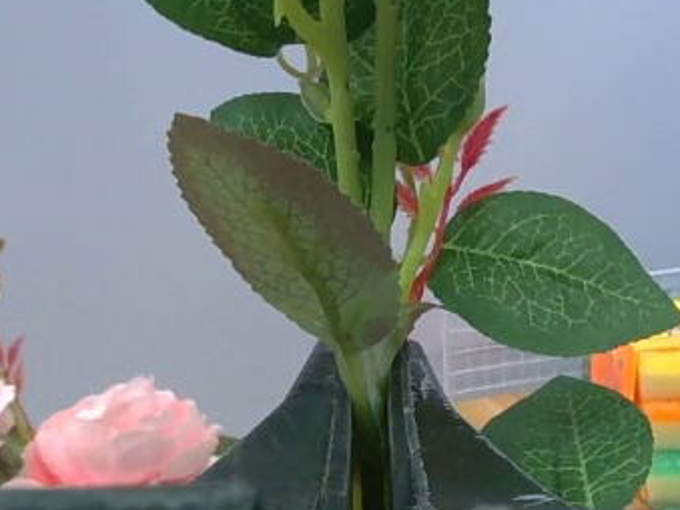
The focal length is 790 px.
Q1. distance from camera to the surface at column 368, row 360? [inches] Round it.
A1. 5

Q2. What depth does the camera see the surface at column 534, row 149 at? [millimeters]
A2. 517

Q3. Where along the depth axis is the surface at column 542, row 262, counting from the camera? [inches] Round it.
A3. 5

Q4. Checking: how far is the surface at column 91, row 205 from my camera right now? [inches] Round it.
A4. 17

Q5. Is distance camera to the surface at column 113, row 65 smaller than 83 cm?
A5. yep

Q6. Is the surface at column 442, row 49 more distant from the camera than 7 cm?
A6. yep

